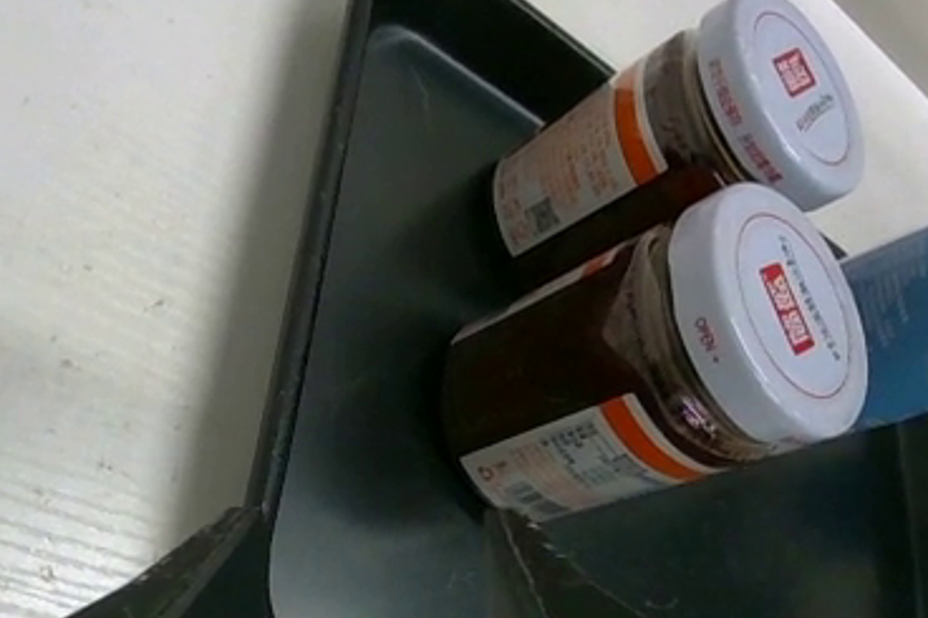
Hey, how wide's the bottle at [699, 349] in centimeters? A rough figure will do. 6 centimeters
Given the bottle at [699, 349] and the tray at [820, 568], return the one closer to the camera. the bottle
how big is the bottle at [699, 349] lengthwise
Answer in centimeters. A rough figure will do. 10 centimeters
